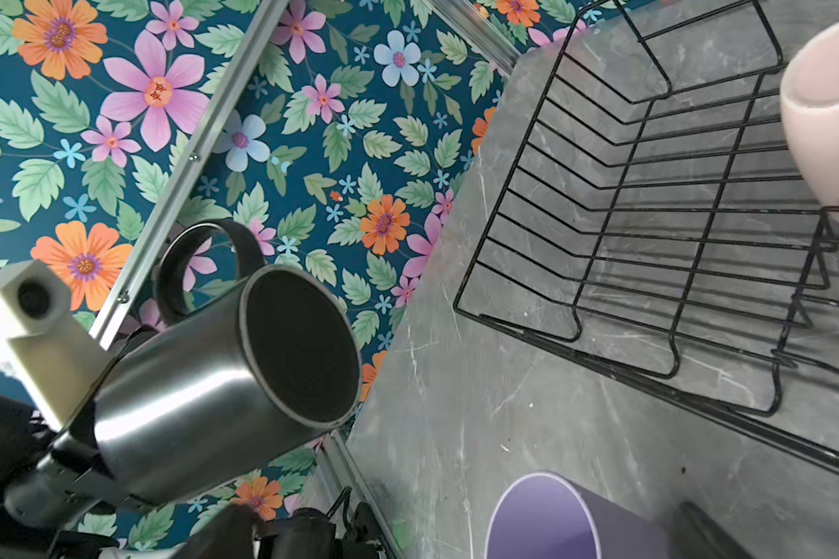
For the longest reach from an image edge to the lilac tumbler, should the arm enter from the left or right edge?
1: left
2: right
1
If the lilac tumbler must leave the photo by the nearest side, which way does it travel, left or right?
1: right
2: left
1
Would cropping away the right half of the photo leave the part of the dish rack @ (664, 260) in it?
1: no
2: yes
1
